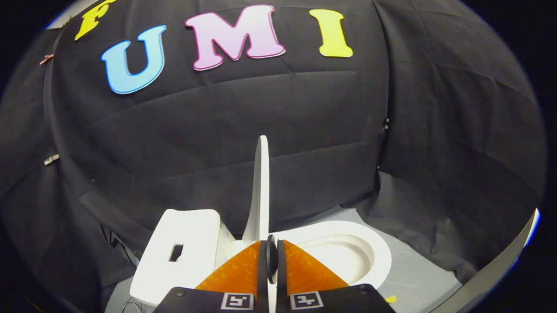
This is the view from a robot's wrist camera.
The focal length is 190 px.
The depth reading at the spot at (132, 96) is 59.2cm.
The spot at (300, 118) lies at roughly 81.2cm from the camera.
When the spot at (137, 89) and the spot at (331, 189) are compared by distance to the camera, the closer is the spot at (137, 89).
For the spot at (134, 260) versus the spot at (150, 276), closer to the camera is the spot at (150, 276).
